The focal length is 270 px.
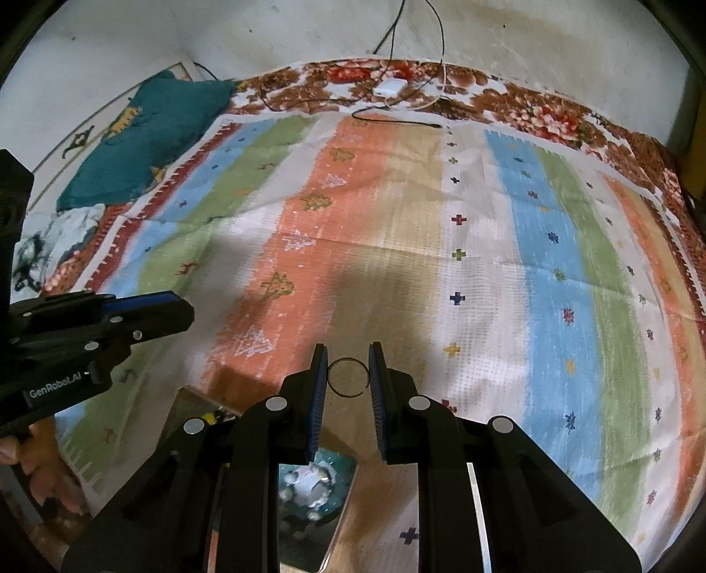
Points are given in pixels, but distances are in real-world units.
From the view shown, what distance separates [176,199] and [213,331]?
33.0cm

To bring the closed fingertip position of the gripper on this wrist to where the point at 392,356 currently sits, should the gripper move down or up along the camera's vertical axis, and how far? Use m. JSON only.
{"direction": "down", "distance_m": 0.025}

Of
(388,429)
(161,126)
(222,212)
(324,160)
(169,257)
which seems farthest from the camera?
(161,126)

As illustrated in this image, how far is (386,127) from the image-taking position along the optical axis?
48.4cm

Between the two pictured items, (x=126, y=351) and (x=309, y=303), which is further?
(x=309, y=303)

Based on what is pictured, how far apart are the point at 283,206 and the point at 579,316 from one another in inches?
15.96

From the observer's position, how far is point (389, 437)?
6.9 centimetres

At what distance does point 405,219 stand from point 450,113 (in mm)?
425

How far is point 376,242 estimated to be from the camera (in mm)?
316

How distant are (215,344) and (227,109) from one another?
779 mm

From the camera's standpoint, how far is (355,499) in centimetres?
16.6

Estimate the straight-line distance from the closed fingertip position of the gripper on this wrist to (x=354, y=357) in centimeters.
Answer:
11.5

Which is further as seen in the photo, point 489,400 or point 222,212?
point 222,212

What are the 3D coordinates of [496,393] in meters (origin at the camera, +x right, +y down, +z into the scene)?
(0.129, 0.095, 0.207)

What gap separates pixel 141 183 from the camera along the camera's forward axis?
17.27 inches

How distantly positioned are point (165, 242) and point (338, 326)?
1.028 ft

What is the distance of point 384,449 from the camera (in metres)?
0.067

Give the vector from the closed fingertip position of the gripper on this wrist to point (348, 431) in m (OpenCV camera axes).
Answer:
(-0.004, 0.083, 0.074)

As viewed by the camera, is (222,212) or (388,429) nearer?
(388,429)

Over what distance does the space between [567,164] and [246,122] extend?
813mm

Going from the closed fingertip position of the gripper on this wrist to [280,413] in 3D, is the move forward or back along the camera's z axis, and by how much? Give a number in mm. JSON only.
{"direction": "back", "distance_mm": 56}

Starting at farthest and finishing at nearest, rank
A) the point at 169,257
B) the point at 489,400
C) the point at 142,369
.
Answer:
the point at 169,257 > the point at 142,369 > the point at 489,400

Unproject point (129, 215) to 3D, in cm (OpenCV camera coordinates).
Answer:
(-47.3, -15.6, 41.6)

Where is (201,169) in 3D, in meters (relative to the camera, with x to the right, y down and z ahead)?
(-0.322, -0.256, 0.477)

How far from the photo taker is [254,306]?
27.9cm

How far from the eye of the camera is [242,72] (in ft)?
2.495

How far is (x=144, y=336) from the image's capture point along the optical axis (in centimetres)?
10.2
